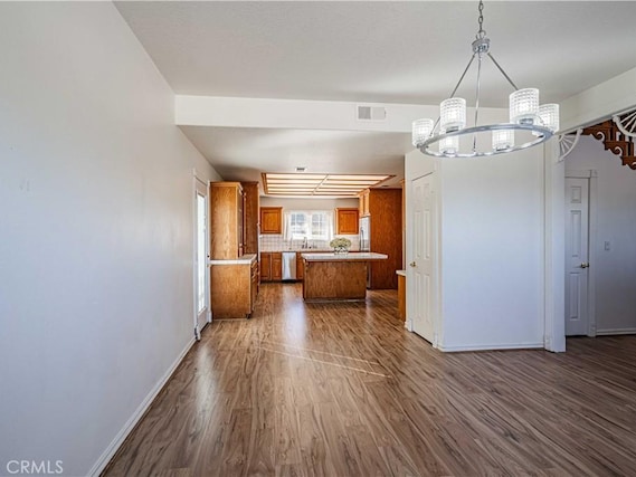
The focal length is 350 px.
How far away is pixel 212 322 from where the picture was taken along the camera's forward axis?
527 cm

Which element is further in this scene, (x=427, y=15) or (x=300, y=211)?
(x=300, y=211)

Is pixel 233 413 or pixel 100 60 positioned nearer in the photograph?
pixel 100 60

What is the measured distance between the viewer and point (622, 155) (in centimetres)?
424

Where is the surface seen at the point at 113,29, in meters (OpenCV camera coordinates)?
(-1.24, -1.27, 2.11)

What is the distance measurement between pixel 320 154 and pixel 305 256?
249cm

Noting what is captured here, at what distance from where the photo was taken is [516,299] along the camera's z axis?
13.1 ft

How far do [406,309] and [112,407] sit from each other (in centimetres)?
378

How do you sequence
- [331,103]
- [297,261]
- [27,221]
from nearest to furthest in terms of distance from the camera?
[27,221]
[331,103]
[297,261]

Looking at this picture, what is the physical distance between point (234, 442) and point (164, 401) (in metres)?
0.86

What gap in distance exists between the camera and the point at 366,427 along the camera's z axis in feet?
7.64

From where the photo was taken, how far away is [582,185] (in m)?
4.50

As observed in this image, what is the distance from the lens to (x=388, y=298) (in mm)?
7209

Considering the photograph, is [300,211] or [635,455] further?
[300,211]

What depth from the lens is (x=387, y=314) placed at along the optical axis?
19.0ft

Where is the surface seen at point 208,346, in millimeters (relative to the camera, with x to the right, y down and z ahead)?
(-1275, 1262, 4056)

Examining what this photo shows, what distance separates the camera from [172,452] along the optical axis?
6.74 feet

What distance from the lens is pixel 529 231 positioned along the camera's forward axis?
13.0ft

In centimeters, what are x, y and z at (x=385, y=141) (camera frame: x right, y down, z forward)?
(80, -116, 418)

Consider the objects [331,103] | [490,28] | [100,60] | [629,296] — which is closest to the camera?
[100,60]

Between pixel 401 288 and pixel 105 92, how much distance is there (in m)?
4.43

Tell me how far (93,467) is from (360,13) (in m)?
3.02

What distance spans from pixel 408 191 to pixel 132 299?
364 cm
